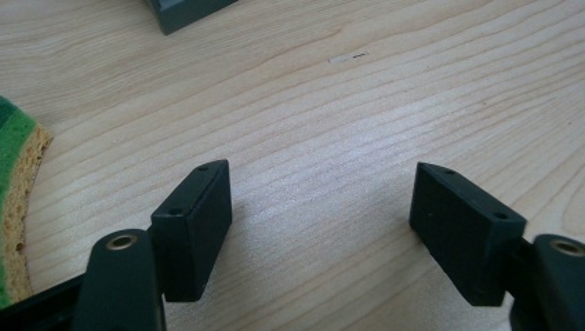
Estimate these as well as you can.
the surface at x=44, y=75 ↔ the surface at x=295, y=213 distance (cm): 13.8
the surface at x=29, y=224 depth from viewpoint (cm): 10.7
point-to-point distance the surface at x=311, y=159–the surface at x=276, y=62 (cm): 5.7
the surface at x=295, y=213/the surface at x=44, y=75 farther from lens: surface at x=44, y=75
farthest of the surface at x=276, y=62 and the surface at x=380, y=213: surface at x=276, y=62
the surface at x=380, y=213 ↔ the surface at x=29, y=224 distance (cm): 12.7
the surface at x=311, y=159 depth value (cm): 12.1
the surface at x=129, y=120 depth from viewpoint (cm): 12.9
